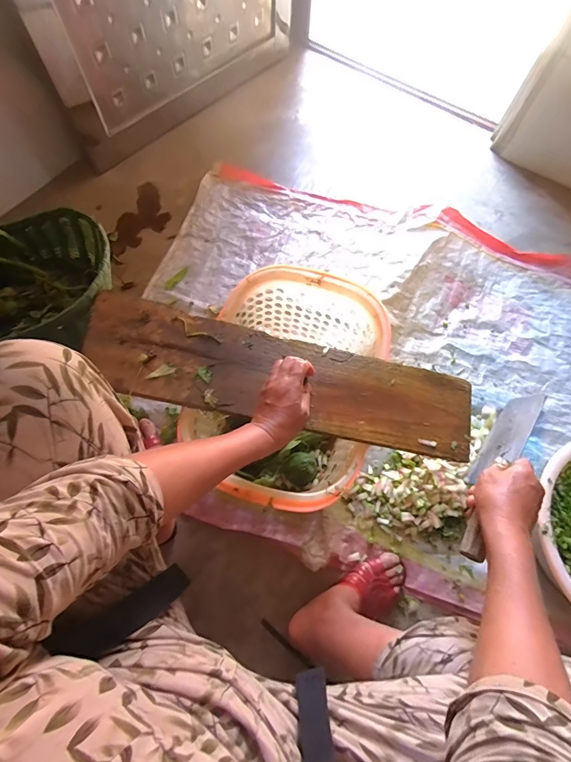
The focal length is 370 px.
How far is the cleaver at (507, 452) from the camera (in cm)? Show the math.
Edges: (525, 396), (463, 556)
Actual span ≈ 23.8 cm
Apparent span = √((525 - 463)² + (556 - 396)²) = 172 px
Depth = focal length × actual span / apparent span = 370 × 23.8 / 172 = 51.2 cm
